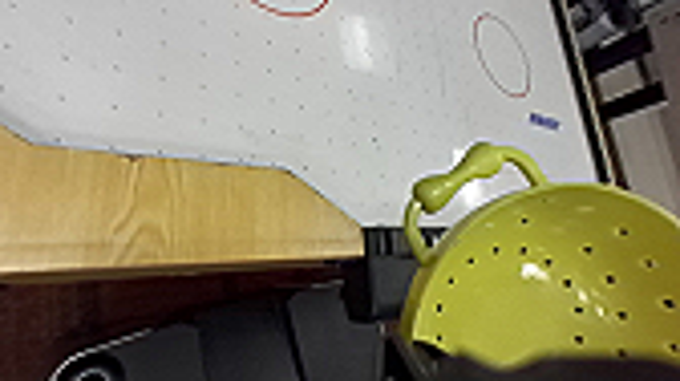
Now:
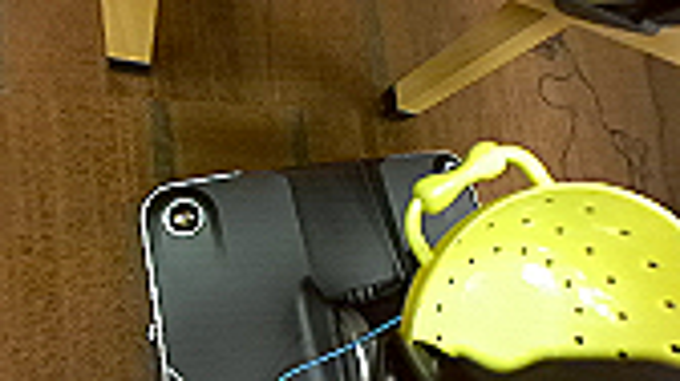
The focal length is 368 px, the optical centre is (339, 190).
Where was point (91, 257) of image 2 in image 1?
out of view
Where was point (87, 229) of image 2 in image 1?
out of view
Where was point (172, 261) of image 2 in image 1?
out of view
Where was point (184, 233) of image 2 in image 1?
out of view
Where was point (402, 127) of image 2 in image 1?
hidden
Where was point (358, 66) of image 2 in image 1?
hidden
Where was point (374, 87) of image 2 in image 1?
hidden
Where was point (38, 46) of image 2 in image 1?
out of view
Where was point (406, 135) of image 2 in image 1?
hidden
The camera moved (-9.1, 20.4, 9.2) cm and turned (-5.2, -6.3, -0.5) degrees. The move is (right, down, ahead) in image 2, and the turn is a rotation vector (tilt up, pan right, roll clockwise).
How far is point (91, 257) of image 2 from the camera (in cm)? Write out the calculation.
Match in image 1: out of view, so can't triangulate
Depth by eye ≈ 70.7 cm
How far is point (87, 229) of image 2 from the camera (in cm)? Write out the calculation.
Match in image 1: out of view, so can't triangulate
Depth by eye ≈ 71.1 cm
